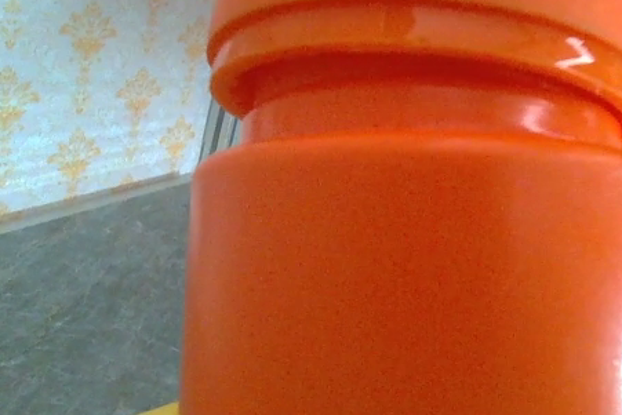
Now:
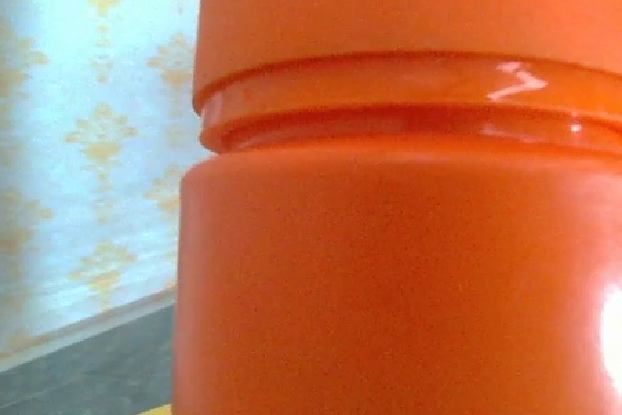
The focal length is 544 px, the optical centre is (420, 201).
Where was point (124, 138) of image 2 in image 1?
out of view
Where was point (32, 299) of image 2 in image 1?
out of view
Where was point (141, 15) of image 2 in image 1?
out of view
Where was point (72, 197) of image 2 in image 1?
out of view
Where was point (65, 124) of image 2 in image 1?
out of view
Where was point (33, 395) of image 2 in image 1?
out of view
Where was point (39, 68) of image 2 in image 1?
out of view
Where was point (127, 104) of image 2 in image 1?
out of view
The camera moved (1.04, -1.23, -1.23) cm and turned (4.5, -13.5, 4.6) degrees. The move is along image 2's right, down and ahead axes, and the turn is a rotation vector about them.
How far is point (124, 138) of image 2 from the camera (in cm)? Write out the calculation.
In image 1: out of view, so can't triangulate
Estimated depth ≈ 47.6 cm
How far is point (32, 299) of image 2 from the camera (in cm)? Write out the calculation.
In image 1: out of view, so can't triangulate
Estimated depth ≈ 44.6 cm
